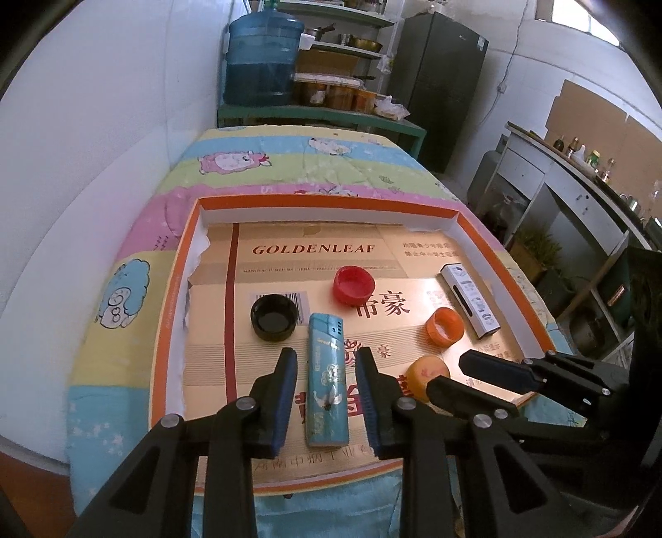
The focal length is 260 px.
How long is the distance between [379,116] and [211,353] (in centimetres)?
104.5

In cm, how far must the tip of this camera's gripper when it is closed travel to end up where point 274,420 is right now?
6.0

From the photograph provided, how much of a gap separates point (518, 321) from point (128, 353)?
335 mm

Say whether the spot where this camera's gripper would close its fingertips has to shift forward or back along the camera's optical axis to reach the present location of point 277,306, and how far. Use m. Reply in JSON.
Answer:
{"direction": "forward", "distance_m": 0.032}

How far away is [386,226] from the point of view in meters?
0.271

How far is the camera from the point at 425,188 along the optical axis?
392mm

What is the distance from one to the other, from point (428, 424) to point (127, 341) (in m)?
0.187

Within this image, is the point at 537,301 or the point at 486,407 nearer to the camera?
the point at 486,407

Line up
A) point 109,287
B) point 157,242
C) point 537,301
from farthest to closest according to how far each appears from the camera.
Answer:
1. point 537,301
2. point 157,242
3. point 109,287

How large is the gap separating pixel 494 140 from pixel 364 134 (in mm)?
1735

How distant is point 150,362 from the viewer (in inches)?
5.21

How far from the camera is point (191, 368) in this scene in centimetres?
13.5

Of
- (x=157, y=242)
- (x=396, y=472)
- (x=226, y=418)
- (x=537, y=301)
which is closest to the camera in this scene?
(x=226, y=418)

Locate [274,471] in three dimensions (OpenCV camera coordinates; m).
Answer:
(-0.028, 0.097, 0.108)

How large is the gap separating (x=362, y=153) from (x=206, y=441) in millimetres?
520

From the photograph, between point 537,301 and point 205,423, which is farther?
point 537,301

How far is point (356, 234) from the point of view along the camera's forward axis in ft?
0.828

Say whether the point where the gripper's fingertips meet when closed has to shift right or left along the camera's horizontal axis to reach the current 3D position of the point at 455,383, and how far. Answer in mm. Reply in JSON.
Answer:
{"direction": "right", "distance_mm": 68}

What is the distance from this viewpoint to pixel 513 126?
2.793ft

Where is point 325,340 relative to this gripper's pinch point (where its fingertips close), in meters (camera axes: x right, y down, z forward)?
(-0.001, -0.004, 0.021)

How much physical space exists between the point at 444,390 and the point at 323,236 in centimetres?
17.3

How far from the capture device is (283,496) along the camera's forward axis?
99 millimetres

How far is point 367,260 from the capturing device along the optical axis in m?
0.226

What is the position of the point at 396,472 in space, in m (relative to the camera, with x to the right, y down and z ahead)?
(0.040, 0.106, 0.115)

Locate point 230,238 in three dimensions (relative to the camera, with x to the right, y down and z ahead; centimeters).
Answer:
(-8.9, -4.7, 21.8)

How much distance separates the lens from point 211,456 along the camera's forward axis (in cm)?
5.3

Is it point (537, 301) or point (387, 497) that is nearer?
point (387, 497)
